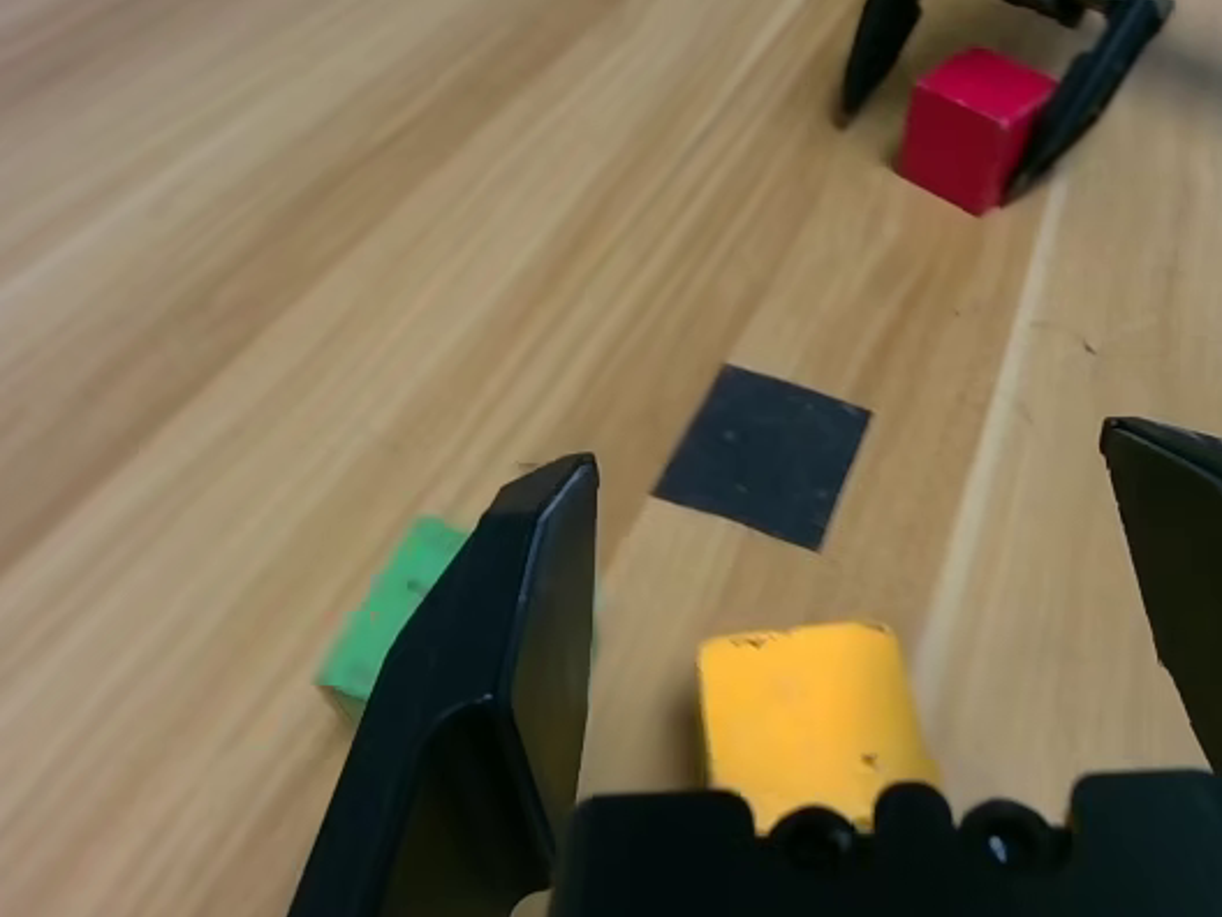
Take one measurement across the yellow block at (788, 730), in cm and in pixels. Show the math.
Real span ~ 4.1 cm
Endpoints: (702, 739), (916, 718)
Span in the image = sqrt((916 - 702)**2 + (739 - 718)**2) = 215 px
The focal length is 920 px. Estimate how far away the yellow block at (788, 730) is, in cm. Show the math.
Depth = focal length * real span / span in the image = 920 * 4.1 / 215 = 17.5 cm
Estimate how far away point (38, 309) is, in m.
0.278
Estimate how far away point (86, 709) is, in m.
0.202
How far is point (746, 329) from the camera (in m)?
0.295
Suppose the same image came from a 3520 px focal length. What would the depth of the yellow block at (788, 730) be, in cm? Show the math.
Depth = focal length * real span / span in the image = 3520 * 4.1 / 215 = 67.1 cm
